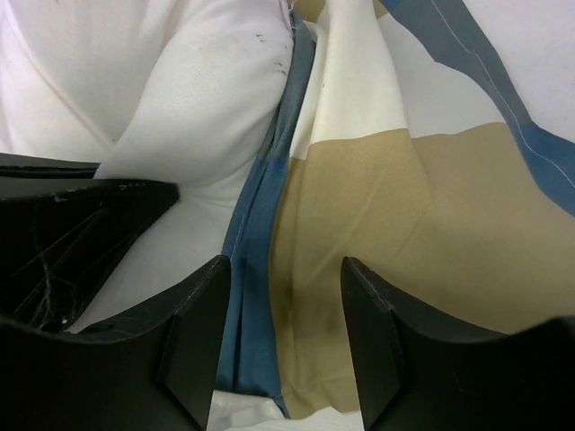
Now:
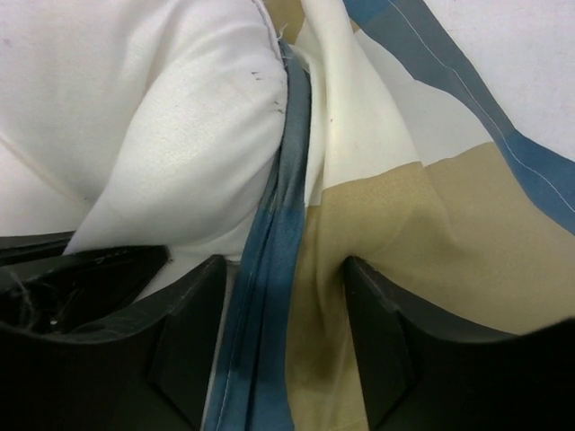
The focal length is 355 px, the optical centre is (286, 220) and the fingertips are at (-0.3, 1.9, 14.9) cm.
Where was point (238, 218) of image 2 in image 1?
[238, 164]
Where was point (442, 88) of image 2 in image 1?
[462, 71]
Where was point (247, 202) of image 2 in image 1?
[246, 151]
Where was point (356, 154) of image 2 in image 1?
[342, 117]
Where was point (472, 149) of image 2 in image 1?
[475, 128]
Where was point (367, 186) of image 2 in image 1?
[348, 146]
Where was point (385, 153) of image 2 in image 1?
[371, 119]
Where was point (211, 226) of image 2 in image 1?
[214, 170]
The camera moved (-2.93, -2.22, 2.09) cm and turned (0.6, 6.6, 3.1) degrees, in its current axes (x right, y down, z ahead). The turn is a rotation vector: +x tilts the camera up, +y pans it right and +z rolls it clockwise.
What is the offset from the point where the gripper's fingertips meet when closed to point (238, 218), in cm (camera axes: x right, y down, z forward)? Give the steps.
In image 1: (238, 164)
Lens distortion: small
With the camera's turn undone = (238, 164) rotated by (-0.6, -6.6, -3.1) degrees = (193, 170)
Shift in y = 170 - 218 = -48 px
Pixels from centre = 170 - 220 = -50 px
Depth = (focal length * move down - pixels from centre * move ahead) / shift = (355 * (-2.22) - (-50) * 2.09) / (-48) = (-788.1 - (-104.5)) / (-48) = -683.6 / (-48) = 14.2 cm
Right of the camera = (x - centre x) * depth / focal length = (238 - 286) * 14.2 / 355 = -1.9 cm
Down from the camera = (y - centre y) * depth / focal length = (218 - 220) * 14.2 / 355 = -0.1 cm
Offset = (right, down, depth) - fingertips = (-1.9, -0.1, 14.2) - (-0.3, 1.9, 14.9) = (-1.6, -2.0, -0.7) cm
Between the fingers? no
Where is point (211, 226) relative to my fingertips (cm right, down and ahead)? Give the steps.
In image 1: (214, 170)
Lens distortion: small
With the camera's turn undone = (214, 170) rotated by (-0.6, -6.6, -3.1) degrees = (168, 177)
Shift in y = 177 - 226 = -49 px
Pixels from centre = 177 - 220 = -43 px
Depth = (focal length * move down - pixels from centre * move ahead) / shift = (355 * (-2.22) - (-43) * 2.09) / (-49) = (-788.1 - (-89.87)) / (-49) = -698.23 / (-49) = 14.2 cm
Right of the camera = (x - centre x) * depth / focal length = (211 - 286) * 14.2 / 355 = -3.0 cm
Down from the camera = (y - centre y) * depth / focal length = (226 - 220) * 14.2 / 355 = 0.2 cm
Offset = (right, down, depth) - fingertips = (-3.0, 0.2, 14.2) - (-0.3, 1.9, 14.9) = (-2.7, -1.7, -0.7) cm
Between the fingers? maybe
